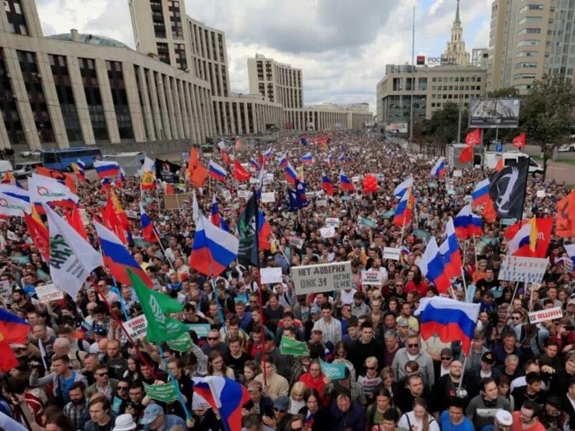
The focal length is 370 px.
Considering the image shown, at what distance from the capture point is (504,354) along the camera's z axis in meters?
5.04

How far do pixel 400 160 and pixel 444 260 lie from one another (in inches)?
1217

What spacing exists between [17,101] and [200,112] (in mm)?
39135

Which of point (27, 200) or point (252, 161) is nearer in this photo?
point (27, 200)

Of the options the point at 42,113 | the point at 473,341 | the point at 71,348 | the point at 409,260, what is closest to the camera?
the point at 473,341

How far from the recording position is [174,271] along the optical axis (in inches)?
372

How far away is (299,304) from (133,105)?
179ft

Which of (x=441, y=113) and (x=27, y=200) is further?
(x=441, y=113)

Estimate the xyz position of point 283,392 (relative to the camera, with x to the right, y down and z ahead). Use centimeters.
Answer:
(-3, 228, 480)

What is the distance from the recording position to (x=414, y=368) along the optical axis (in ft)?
14.5

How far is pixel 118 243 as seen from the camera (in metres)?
6.10

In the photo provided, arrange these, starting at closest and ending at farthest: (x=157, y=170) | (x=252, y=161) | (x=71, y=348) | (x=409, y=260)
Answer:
(x=71, y=348)
(x=409, y=260)
(x=157, y=170)
(x=252, y=161)

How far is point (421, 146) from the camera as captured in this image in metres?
62.8

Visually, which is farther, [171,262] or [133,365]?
[171,262]

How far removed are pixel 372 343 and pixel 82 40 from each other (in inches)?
2613

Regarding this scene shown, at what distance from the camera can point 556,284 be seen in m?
7.77

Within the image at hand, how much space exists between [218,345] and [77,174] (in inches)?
795

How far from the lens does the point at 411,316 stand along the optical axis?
20.1 feet

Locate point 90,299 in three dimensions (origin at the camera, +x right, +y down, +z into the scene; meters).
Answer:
(-4.05, 1.74, 8.12)

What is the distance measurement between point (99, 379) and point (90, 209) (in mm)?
14081

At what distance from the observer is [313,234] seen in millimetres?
11977

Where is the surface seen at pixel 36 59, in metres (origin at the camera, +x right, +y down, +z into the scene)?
(-28.93, -18.22, 46.13)

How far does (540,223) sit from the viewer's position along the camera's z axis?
7745 millimetres
